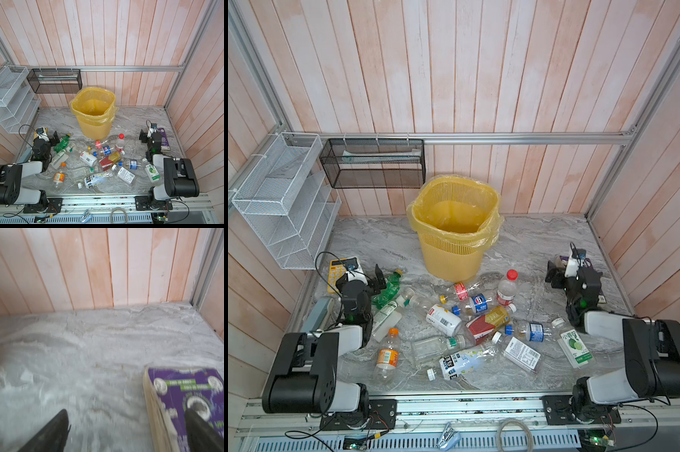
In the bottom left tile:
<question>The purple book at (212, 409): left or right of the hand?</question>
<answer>Right</answer>
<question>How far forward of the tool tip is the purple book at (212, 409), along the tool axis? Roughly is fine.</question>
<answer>6 cm</answer>
